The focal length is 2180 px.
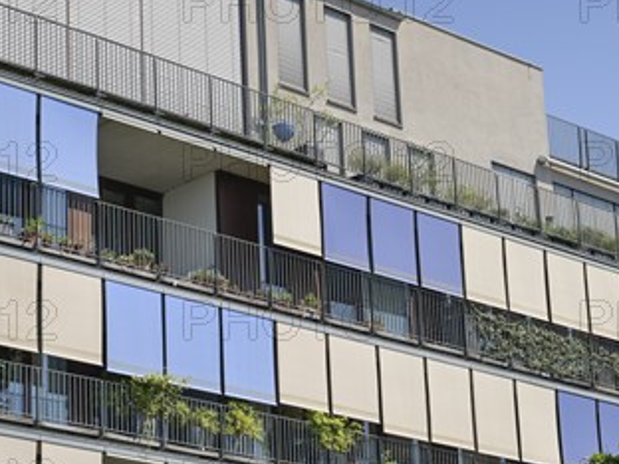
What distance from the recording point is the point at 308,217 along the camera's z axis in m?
47.0

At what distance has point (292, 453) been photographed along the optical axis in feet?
148

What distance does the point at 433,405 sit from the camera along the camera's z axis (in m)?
48.3

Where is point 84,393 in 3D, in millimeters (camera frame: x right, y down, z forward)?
(-4276, 3072, 41675)

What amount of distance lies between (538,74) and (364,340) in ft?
43.7

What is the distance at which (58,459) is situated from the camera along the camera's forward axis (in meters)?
40.4

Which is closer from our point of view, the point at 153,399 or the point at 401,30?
the point at 153,399

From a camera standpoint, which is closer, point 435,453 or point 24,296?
point 24,296

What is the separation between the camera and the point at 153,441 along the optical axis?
4243 centimetres

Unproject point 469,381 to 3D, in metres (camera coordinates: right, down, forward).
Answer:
(3.62, 3.39, 49.44)

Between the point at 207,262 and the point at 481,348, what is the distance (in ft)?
25.9

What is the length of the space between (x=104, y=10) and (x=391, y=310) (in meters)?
9.17

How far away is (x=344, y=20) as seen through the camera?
5253 cm

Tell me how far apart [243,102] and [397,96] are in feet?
20.9

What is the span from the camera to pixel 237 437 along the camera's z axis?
144 ft

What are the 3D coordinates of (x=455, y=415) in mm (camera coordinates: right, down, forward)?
(3264, 4109, 48860)

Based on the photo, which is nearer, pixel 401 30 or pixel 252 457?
pixel 252 457

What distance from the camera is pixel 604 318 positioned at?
2113 inches

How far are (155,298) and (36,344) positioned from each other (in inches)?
136

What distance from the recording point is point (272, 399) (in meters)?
44.9

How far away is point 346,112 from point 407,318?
559cm
